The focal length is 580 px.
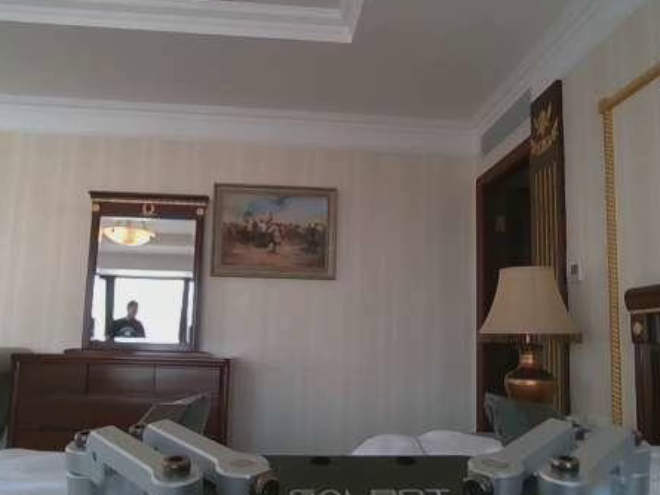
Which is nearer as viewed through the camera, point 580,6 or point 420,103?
point 580,6

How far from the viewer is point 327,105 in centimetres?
377.4

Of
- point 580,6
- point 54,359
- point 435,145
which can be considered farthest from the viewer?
point 435,145

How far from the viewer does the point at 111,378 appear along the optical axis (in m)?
3.072

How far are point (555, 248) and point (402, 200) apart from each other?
1.320m

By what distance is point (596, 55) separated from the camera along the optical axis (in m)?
2.529

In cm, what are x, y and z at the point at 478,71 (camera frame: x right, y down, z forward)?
(83.2, -98.7, 331.2)

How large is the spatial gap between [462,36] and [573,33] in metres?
0.519

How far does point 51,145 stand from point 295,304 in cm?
188.3

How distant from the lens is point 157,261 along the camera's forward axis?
3.637 metres

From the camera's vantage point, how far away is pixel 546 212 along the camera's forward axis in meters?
2.870

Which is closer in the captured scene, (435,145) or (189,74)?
(189,74)

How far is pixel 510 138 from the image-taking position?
11.291ft

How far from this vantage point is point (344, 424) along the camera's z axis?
3613 mm

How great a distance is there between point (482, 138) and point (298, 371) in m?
1.952

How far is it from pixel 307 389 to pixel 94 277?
1499mm

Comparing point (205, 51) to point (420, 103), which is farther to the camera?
point (420, 103)

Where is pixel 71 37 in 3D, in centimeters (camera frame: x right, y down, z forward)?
(-131.4, -106.9, 296.6)

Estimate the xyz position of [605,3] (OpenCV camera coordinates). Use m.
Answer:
(1.160, -1.027, 2.489)

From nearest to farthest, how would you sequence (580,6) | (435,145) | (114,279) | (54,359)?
1. (580,6)
2. (54,359)
3. (114,279)
4. (435,145)

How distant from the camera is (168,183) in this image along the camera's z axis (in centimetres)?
377.2

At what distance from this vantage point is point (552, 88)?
2868 millimetres

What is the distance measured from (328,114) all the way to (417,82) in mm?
696
